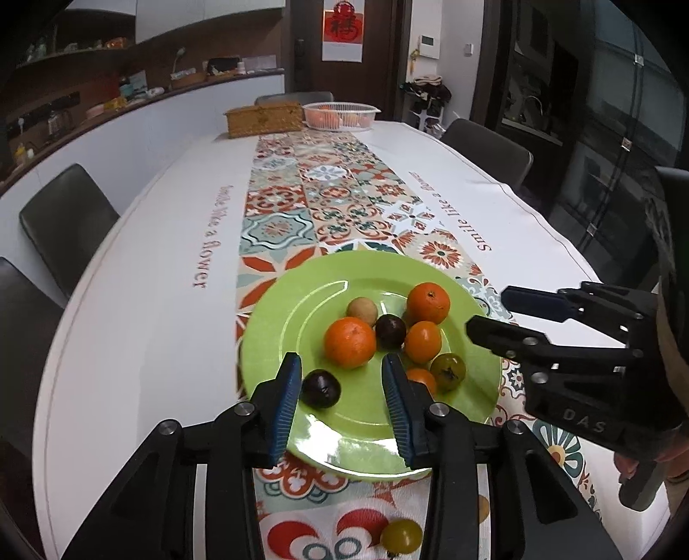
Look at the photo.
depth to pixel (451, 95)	150.5 cm.
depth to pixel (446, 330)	23.3 cm.
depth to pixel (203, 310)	24.9 cm.
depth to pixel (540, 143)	156.8 cm.
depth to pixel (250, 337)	20.6 cm.
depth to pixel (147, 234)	34.8 cm.
